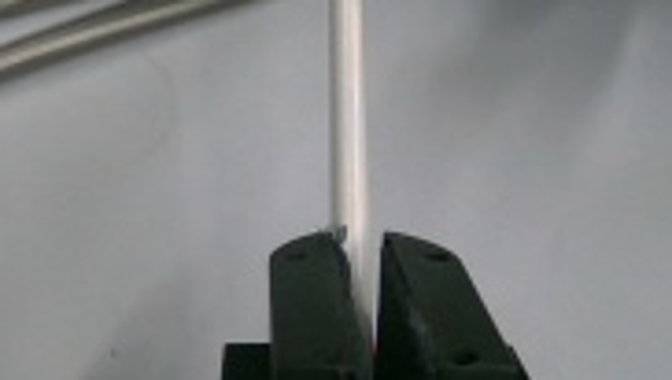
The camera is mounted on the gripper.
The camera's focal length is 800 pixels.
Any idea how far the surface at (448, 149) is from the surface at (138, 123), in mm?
73mm
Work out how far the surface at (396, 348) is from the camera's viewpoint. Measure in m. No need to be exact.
0.09m
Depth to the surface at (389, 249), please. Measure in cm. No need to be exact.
11cm
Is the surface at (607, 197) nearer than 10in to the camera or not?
yes
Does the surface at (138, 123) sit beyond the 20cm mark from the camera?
no
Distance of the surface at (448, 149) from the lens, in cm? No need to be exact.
20cm
